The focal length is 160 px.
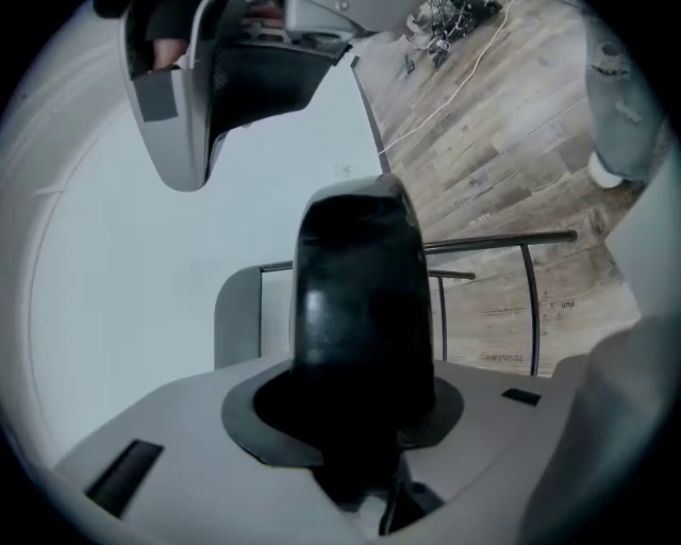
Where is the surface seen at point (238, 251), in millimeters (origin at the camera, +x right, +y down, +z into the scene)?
(-375, -72, 529)

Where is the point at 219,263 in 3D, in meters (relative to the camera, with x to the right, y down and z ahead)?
(-0.433, -0.028, 0.493)

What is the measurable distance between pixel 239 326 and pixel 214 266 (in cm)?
29.5

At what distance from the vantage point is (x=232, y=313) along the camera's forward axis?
34.8 centimetres

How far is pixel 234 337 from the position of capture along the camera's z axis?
0.328 m

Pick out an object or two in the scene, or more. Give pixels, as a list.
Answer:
- chair [359,288]

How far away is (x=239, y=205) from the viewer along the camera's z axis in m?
0.561

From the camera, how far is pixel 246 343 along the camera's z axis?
0.318 meters

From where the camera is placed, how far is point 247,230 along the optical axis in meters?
0.555

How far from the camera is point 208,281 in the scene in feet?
1.526

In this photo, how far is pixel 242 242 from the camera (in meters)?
0.539

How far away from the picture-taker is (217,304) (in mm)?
365
